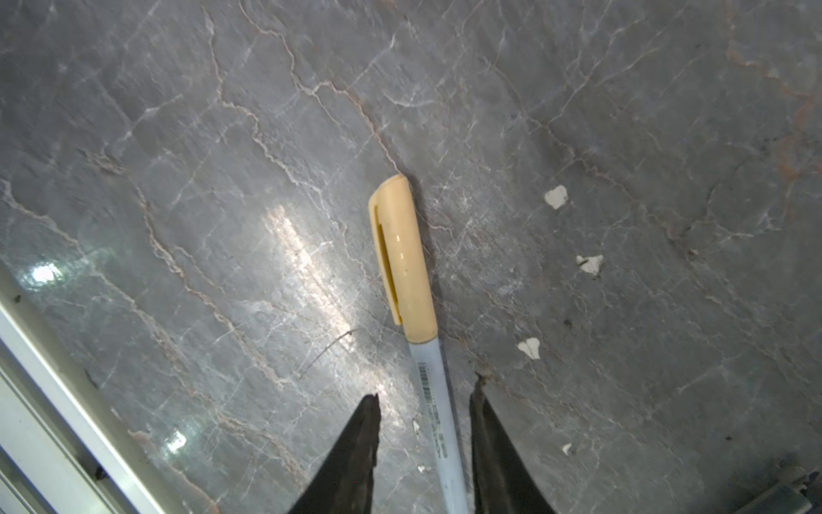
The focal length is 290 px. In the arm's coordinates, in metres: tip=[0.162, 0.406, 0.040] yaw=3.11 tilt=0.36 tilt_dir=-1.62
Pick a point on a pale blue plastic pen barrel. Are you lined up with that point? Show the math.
Pale blue plastic pen barrel: at (435, 398)
Spot straight below the gripper: (417, 376)
Offset right in the picture ≈ 0.007 m
Offset up in the picture ≈ -0.009 m
Picture right, in the arm's axes = (cos(yaw), sin(yaw)) = (cos(3.11), sin(3.11)) = (-1.000, 0.032)
Picture up, in the arm's axes = (-sin(yaw), cos(yaw)) = (-0.032, -1.000)
Move = offset right × picture right + offset up × picture up = 0.007 × (-1.000, 0.032) + (-0.009) × (-0.032, -1.000) = (-0.007, 0.009) m
New position = tip + move = (0.162, 0.406) + (-0.007, 0.009) = (0.155, 0.415) m
Distance to move = √((-0.007)² + 0.009²) = 0.011 m
Lined up (within 0.02 m)? 0.011 < 0.02, so yes
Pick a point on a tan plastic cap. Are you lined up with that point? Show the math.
Tan plastic cap: at (392, 213)
Spot straight below the gripper: (417, 376)
Offset right in the picture ≈ -0.009 m
Offset up in the picture ≈ 0.061 m
Picture right, in the arm's axes = (cos(yaw), sin(yaw)) = (cos(3.11), sin(3.11)) = (-1.000, 0.032)
Picture up, in the arm's axes = (-sin(yaw), cos(yaw)) = (-0.032, -1.000)
Move = offset right × picture right + offset up × picture up = -0.009 × (-1.000, 0.032) + 0.061 × (-0.032, -1.000) = (0.007, -0.061) m
New position = tip + move = (0.162, 0.406) + (0.007, -0.061) = (0.169, 0.345) m
Distance to move = √(0.007² + (-0.061)²) = 0.061 m
Lined up (within 0.02 m)? 0.061 ≥ 0.02, so no
